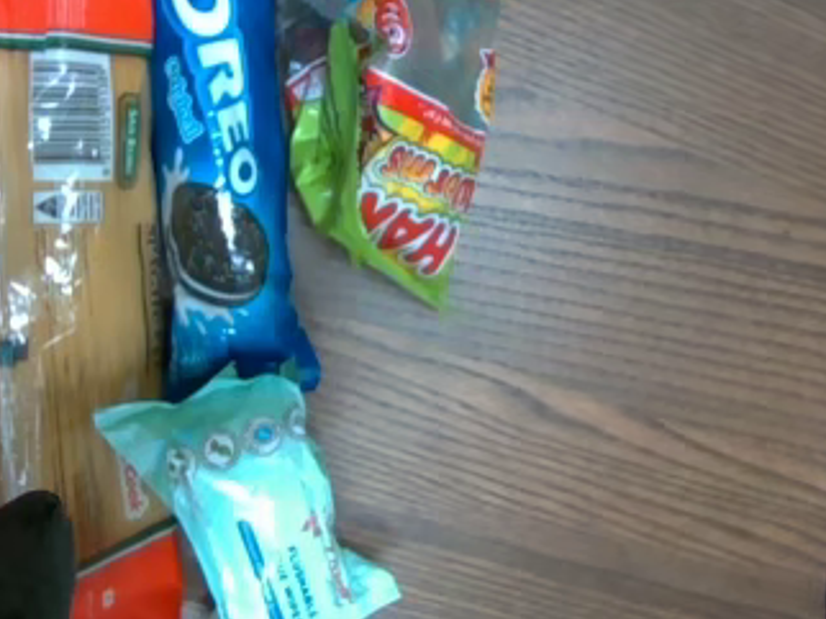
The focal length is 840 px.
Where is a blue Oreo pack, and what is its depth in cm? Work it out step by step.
Location: (219, 106)
Opposite edges: (154, 142), (282, 135)
Span in pixels = √((282 − 154)² + (142 − 135)²) = 128 px
Physical span ≈ 4.7 cm
Distance = focal length × physical span ÷ span in pixels = 840 × 4.7 ÷ 128 = 30.8 cm
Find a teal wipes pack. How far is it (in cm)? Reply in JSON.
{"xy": [219, 448], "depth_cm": 29.5}
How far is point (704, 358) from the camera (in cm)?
38.7
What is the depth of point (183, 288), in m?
0.31
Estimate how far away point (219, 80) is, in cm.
30.3
